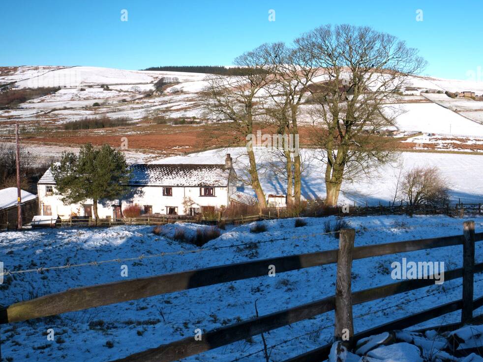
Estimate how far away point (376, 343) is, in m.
3.877
